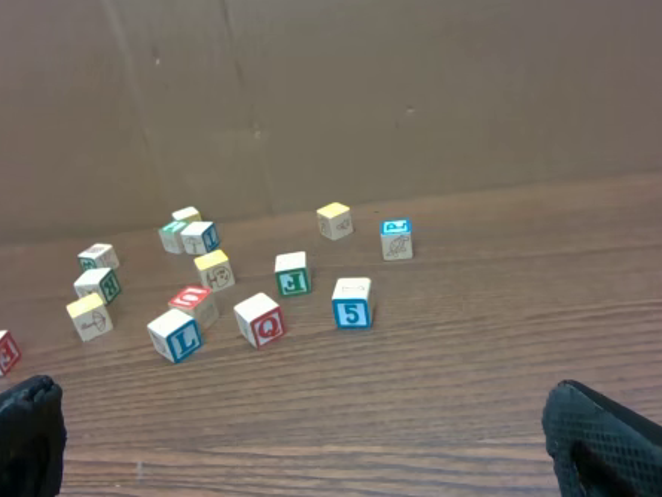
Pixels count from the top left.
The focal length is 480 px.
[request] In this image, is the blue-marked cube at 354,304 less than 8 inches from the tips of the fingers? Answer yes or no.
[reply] No.
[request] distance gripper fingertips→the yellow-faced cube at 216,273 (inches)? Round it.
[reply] My estimate: 16 inches.
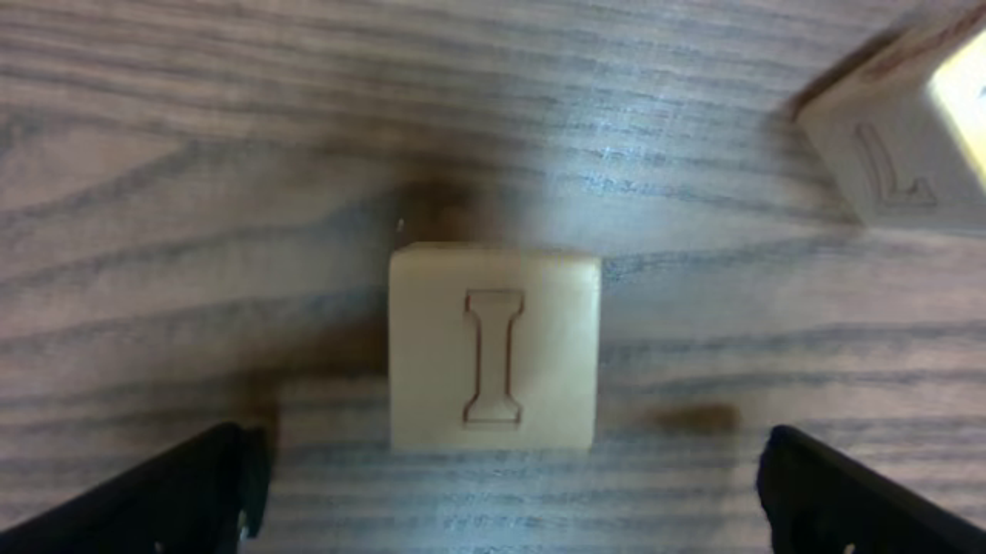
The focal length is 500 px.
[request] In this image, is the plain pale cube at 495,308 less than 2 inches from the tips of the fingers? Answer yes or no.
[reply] Yes.
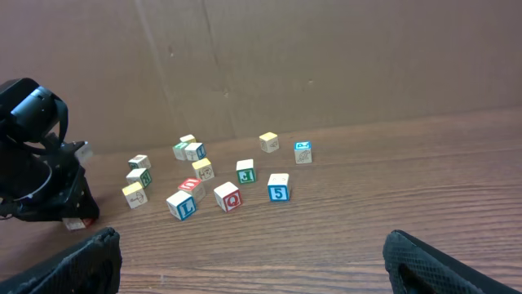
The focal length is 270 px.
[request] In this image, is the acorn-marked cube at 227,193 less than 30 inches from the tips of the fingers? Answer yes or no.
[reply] Yes.
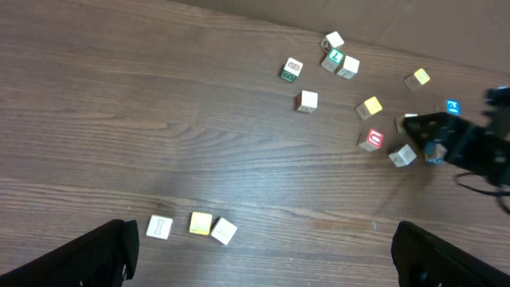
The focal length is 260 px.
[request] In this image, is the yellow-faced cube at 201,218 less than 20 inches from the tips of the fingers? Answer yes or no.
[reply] Yes.
